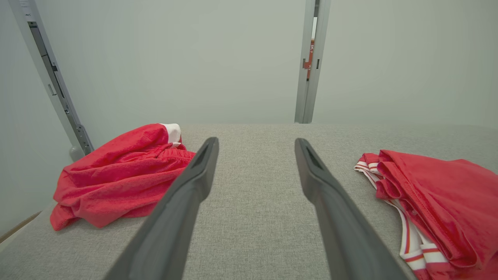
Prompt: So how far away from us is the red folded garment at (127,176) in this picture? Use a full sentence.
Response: The red folded garment at (127,176) has a depth from the camera of 0.240 m.

